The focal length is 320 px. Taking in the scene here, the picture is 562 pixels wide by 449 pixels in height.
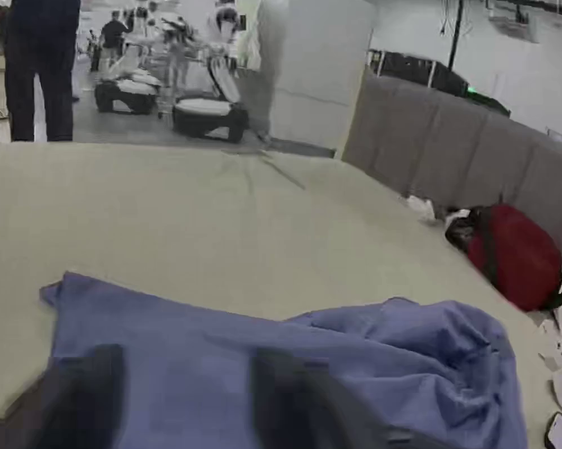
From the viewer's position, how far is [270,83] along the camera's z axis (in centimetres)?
308.3

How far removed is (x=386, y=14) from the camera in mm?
6397

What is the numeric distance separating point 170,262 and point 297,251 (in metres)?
0.211

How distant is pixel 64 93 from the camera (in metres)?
1.064

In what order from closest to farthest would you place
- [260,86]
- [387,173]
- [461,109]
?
[461,109]
[387,173]
[260,86]

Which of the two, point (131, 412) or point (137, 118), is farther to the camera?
point (137, 118)

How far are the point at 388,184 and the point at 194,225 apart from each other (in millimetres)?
765

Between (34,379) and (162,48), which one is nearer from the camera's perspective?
(34,379)

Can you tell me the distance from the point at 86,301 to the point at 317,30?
3288mm

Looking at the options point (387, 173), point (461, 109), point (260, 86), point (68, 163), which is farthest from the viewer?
point (260, 86)

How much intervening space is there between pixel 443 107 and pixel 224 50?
2.277 meters

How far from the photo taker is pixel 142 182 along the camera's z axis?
1.911 feet

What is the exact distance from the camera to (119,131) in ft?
8.324

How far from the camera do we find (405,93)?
0.962 meters

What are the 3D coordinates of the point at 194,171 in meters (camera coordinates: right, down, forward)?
(-0.195, -0.123, 0.710)

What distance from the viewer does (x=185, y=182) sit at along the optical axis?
2.099 feet

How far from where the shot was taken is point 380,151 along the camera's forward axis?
1.071 m

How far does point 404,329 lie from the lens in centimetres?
34.9

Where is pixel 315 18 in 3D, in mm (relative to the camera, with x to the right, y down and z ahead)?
(461, -1984, 2752)

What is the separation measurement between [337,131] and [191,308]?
343.7cm

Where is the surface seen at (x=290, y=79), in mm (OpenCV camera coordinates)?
(152, -1424, 3000)

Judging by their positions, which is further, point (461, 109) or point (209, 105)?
point (209, 105)

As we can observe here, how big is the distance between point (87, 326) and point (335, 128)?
11.457ft
